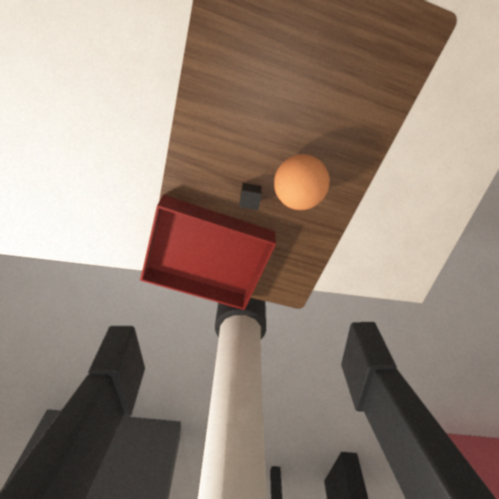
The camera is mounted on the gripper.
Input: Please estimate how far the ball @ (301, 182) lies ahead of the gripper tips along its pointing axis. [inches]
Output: ~10.3 inches
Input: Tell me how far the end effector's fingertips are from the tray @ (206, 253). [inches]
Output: ~14.8 inches
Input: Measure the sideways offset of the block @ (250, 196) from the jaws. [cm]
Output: Right 1.1 centimetres
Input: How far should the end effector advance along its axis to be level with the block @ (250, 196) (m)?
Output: ~0.301 metres
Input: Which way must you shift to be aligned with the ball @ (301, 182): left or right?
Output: Right
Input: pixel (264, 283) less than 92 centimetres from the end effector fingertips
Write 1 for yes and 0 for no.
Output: 1
